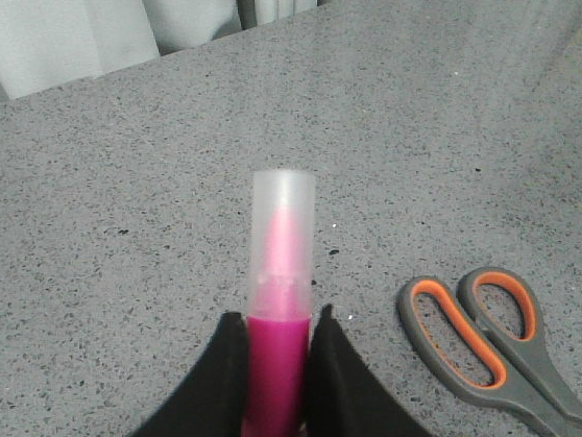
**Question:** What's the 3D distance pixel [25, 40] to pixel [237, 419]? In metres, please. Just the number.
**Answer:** 0.372

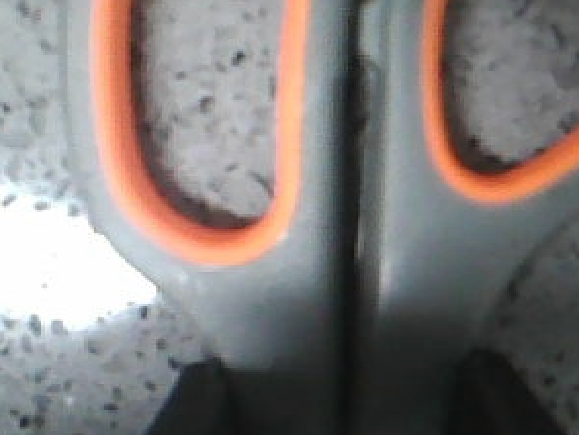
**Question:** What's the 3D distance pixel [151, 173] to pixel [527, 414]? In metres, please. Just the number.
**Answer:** 0.056

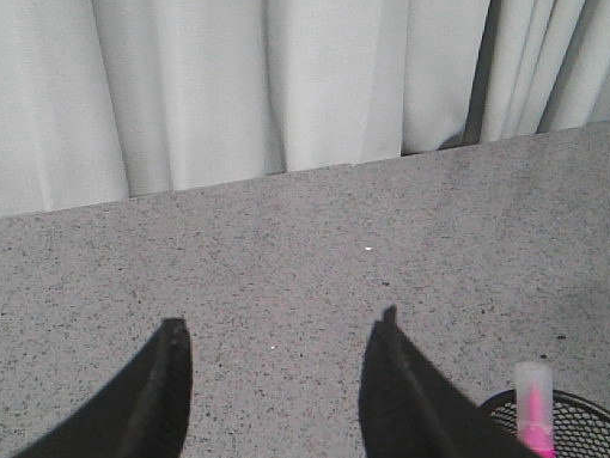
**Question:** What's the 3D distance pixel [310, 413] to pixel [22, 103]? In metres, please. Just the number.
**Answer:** 0.300

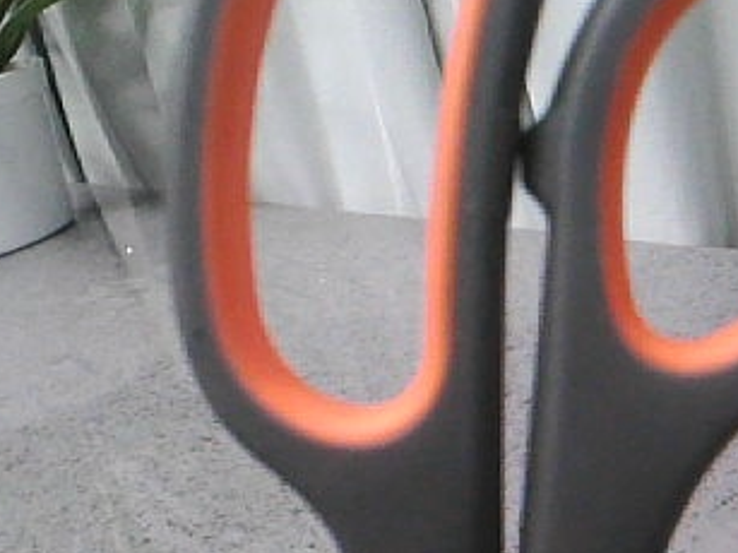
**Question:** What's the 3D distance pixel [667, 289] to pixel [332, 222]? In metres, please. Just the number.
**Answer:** 0.334

